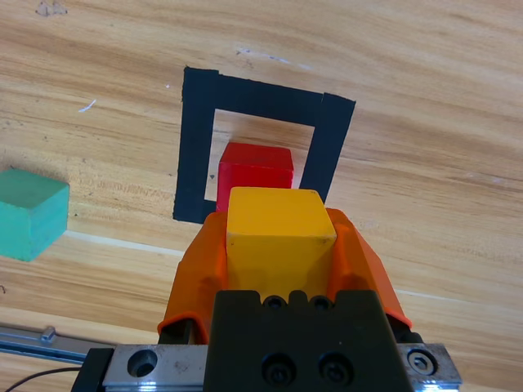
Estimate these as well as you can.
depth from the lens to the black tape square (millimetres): 192
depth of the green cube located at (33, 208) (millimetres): 189
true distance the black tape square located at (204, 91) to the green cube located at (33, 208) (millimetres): 124
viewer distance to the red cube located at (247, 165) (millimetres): 169
